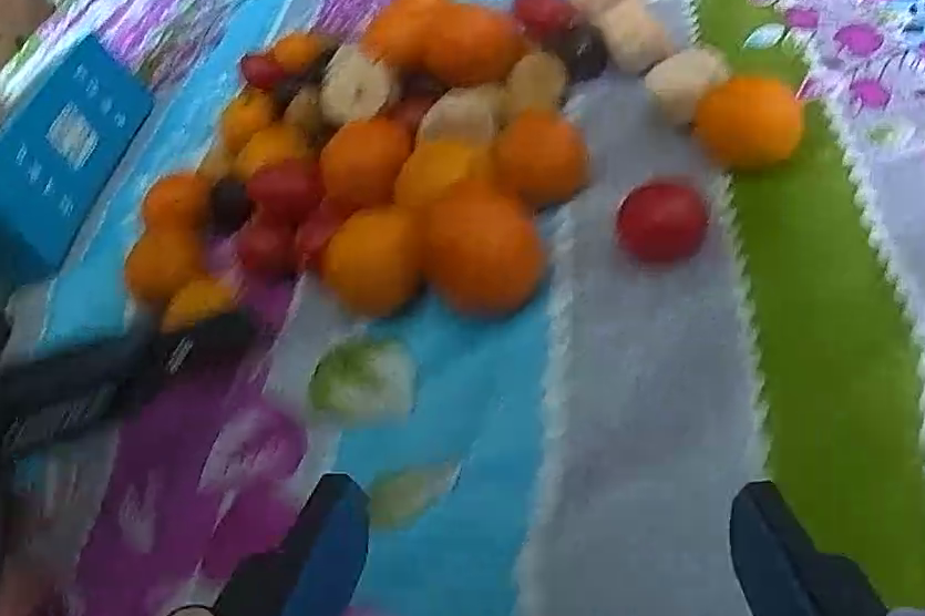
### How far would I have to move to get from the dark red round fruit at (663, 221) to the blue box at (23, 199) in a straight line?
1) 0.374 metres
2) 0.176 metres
1

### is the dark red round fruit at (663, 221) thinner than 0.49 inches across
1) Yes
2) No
2

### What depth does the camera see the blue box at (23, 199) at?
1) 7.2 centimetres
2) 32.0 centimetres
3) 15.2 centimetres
2

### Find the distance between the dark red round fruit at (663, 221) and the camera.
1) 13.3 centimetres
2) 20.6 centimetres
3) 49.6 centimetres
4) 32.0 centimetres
2

